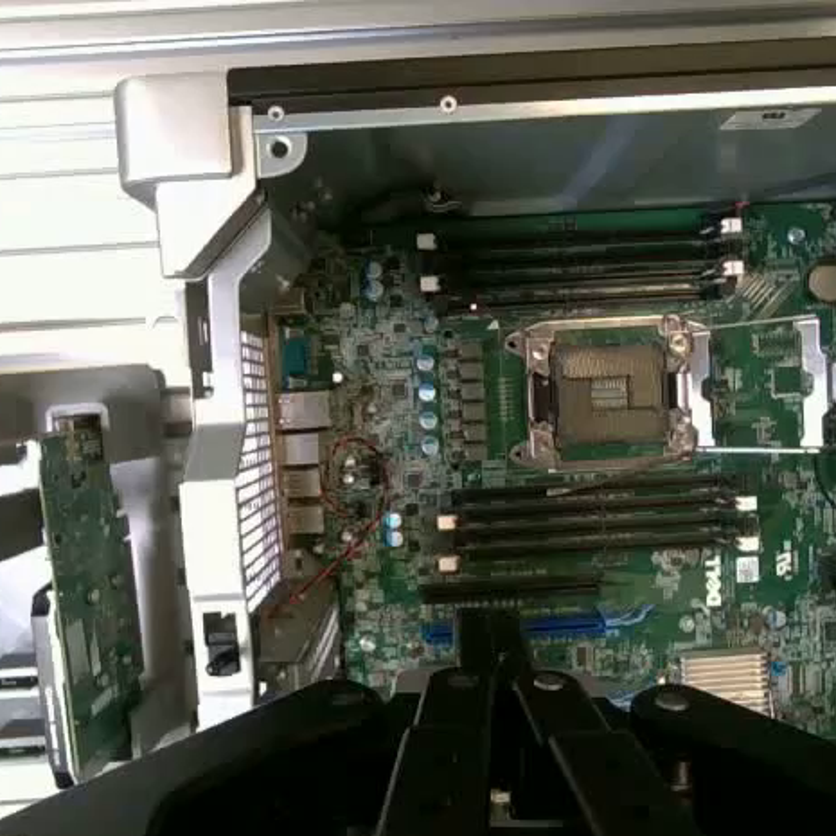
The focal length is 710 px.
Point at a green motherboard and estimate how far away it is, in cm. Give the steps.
Pixel: (723, 574)
Edge pixels: (320, 486), (813, 476)
Size in pixels = √((813 − 320)² + (486 − 476)²) = 493 px
Physical size ≈ 25.1 cm
Distance = focal length × physical size / size in pixels = 710 × 25.1 / 493 = 36.1 cm
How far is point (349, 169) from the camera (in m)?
0.253
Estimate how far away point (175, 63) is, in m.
0.365
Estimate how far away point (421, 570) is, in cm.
36.2
